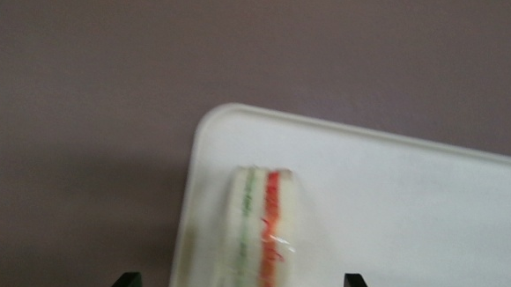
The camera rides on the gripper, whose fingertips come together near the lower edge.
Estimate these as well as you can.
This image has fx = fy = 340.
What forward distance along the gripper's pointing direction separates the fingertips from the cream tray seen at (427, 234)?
about 15.2 cm

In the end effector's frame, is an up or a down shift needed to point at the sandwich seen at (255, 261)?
down

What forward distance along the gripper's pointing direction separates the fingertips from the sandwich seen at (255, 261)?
about 7.7 cm

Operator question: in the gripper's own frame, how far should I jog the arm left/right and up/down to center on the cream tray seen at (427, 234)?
right 16.0 cm and down 3.6 cm

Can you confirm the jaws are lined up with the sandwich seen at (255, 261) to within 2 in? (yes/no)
yes

